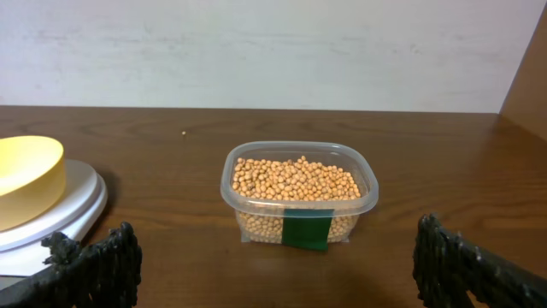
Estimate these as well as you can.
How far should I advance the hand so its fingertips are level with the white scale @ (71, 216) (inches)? 6.1in
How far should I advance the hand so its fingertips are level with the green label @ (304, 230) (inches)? 5.7in
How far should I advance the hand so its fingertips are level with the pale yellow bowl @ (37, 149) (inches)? 8.5in
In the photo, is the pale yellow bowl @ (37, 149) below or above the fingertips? above
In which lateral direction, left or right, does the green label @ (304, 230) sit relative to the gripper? right
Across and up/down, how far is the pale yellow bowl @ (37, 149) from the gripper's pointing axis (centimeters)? left: 27.1cm, then down: 5.7cm
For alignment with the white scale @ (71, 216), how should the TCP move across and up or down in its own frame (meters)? left: 0.204m, then down: 0.105m
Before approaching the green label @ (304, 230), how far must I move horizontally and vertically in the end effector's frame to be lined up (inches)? right: 1.3in, then down: 4.4in
